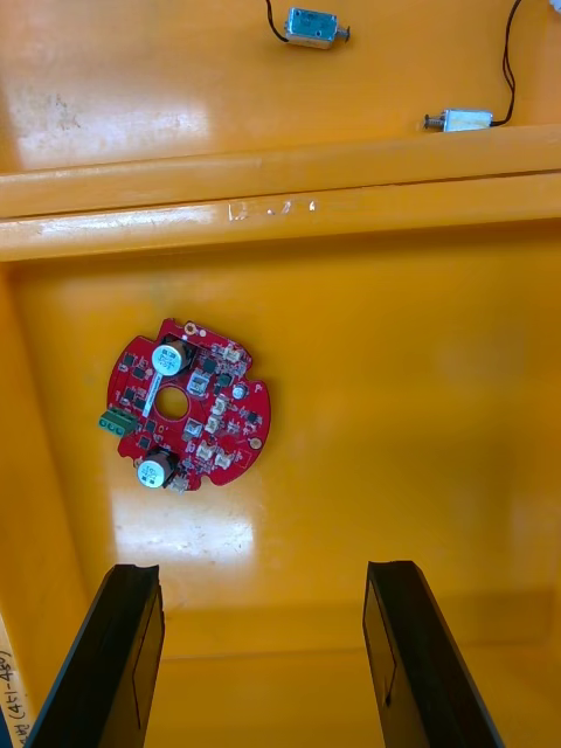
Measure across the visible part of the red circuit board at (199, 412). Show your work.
Real size ≈ 9.1 cm
Opposite edges: (113, 369), (263, 445)
Size in pixels = sqrt((263 - 113)^2 + (445 - 369)^2) = 168 px
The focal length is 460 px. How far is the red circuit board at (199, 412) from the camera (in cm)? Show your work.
Depth = focal length * real size / size in pixels = 460 * 9.1 / 168 = 24.9 cm
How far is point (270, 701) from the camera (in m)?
0.28
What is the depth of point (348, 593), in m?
0.29
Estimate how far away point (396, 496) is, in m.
0.27
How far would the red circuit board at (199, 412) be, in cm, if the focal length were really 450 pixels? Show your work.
Depth = focal length * real size / size in pixels = 450 * 9.1 / 168 = 24.4 cm
